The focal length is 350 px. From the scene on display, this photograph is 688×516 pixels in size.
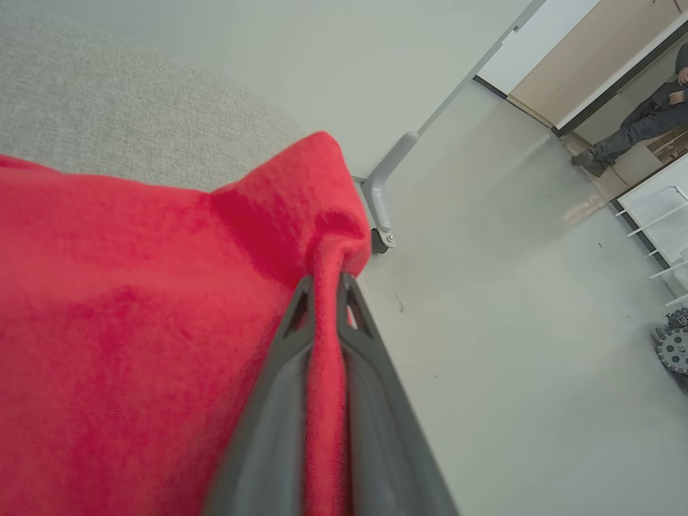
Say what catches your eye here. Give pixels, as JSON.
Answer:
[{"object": "folded red garment", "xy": [70, 322]}, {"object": "person", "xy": [663, 114]}]

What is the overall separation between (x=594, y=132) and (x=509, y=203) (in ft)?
8.174

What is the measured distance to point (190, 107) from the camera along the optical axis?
234mm

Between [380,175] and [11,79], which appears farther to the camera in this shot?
[380,175]

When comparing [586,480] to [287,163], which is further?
[586,480]

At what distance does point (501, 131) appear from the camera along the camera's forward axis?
261.5 centimetres

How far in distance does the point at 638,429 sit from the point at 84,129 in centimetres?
186.1

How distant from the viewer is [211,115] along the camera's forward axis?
244mm

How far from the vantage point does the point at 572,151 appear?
11.655 feet

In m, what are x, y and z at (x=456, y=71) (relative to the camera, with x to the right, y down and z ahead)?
(0.217, -0.362, 0.697)

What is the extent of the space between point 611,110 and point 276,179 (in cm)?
437.4

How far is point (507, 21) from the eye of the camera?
638 millimetres

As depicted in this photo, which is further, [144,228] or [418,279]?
[418,279]

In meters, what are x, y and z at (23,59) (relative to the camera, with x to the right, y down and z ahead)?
(-0.173, -0.108, 0.169)

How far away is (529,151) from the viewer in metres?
2.713

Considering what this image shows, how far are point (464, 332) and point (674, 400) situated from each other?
1365 millimetres

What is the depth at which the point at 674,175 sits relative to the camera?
2.894 meters

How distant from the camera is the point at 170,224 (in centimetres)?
11.8
